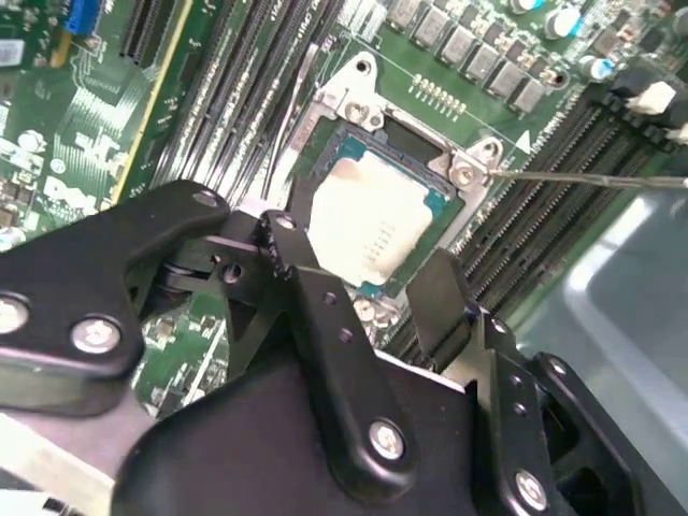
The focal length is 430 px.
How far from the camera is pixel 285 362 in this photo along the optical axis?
0.244ft

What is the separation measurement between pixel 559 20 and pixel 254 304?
0.130 meters

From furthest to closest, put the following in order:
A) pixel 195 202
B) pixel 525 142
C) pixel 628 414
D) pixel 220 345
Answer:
pixel 220 345, pixel 525 142, pixel 628 414, pixel 195 202

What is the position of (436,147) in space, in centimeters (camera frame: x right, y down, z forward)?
(3.5, -4.0, 15.9)

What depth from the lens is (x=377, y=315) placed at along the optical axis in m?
0.192

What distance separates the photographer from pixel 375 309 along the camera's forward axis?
189 mm

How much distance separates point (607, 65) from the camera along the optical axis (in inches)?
5.57

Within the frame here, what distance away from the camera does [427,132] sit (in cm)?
15.6

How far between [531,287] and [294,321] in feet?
0.461

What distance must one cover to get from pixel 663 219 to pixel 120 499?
0.193m

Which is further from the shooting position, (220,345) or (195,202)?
(220,345)

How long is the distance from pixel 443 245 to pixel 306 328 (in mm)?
114

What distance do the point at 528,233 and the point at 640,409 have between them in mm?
74

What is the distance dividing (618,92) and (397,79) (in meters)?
0.073

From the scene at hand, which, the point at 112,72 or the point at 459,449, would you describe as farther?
the point at 112,72

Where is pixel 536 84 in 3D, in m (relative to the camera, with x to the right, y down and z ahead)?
(0.067, -0.059, 0.145)

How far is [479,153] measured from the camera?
162 mm

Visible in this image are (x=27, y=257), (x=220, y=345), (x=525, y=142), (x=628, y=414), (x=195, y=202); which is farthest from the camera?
(x=220, y=345)

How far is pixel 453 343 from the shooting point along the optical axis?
11.8 centimetres

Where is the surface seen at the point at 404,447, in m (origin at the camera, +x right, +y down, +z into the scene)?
(0.009, 0.028, 0.062)

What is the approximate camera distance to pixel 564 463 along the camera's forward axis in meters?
0.095

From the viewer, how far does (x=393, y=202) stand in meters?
0.162

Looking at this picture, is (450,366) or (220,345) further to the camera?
(220,345)
